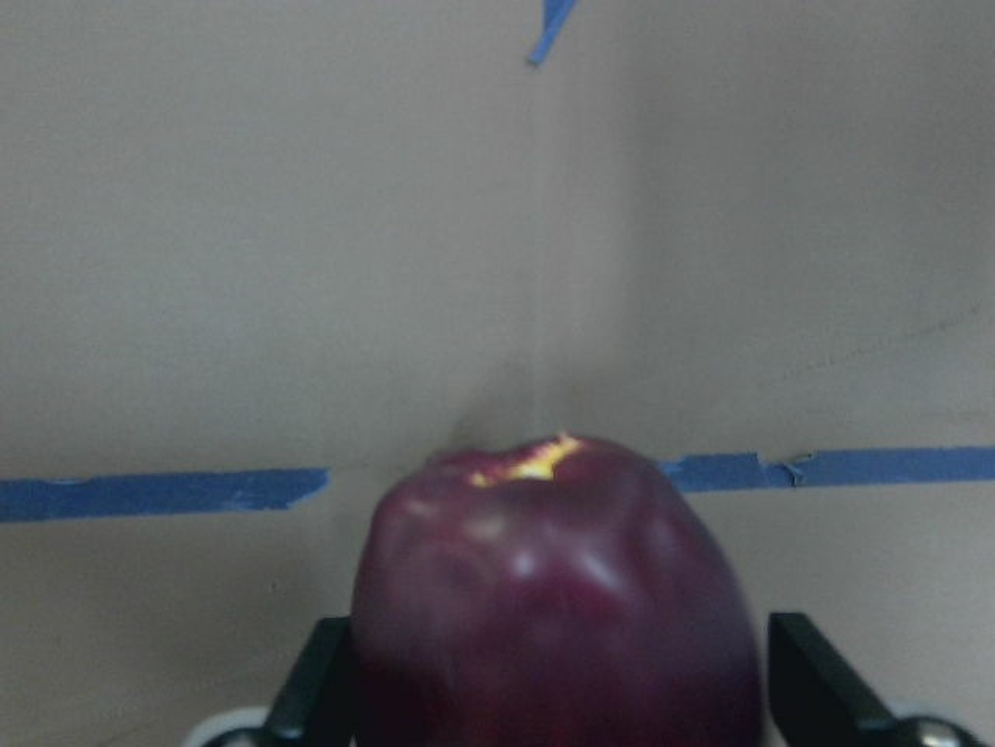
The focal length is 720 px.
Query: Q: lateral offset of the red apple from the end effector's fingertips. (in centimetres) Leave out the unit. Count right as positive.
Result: -0.3
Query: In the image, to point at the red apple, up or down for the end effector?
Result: up
